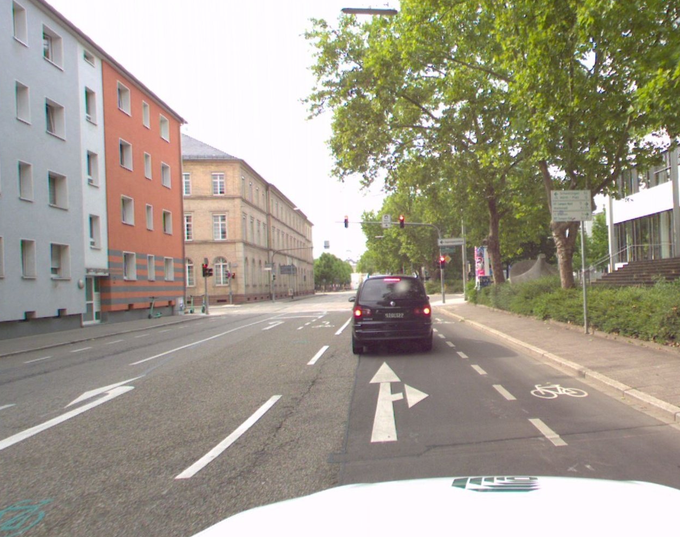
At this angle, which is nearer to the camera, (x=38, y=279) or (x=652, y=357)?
(x=652, y=357)

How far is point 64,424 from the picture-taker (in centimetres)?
719

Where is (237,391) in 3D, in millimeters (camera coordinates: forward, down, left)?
(8404, 1791, 1363)

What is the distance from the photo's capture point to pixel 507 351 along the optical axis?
10.9 metres

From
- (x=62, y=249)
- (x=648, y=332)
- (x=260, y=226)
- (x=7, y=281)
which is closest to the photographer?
(x=648, y=332)

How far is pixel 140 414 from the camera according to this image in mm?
7357

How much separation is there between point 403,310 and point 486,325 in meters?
6.14

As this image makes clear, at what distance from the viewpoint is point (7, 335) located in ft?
70.5

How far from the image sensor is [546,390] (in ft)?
22.0

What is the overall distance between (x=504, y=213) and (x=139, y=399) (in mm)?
21136

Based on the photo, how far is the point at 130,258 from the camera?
100 feet

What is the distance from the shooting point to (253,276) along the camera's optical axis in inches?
2277

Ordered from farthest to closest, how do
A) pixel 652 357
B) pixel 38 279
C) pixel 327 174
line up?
pixel 327 174 > pixel 38 279 > pixel 652 357

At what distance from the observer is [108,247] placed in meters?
28.2

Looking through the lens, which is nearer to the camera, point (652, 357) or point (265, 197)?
point (652, 357)

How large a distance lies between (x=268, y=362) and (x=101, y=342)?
10285 millimetres

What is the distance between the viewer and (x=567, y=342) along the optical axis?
10.6m

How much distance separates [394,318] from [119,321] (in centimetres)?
2148

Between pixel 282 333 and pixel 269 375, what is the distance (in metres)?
8.07

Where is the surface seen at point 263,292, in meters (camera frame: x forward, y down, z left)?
(63.61, 2.70, 7.66)

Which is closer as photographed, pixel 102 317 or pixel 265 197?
pixel 102 317

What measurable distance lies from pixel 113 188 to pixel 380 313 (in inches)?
856

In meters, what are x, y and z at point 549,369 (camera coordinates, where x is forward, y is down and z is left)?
(8.33, 1.72, -3.54)
